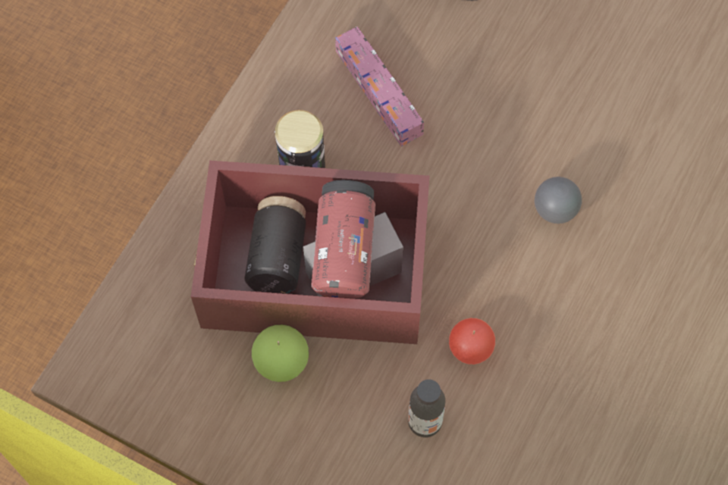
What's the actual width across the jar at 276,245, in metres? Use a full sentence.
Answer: The width of the jar at 276,245 is 0.07 m.
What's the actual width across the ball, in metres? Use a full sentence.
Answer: The width of the ball is 0.07 m.
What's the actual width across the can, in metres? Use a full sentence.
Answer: The width of the can is 0.06 m.
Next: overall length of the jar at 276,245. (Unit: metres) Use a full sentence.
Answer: Along its longest axis, the jar at 276,245 measures 0.14 m.
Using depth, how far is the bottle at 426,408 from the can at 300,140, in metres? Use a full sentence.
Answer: The bottle at 426,408 and the can at 300,140 sit about 0.41 m from each other.
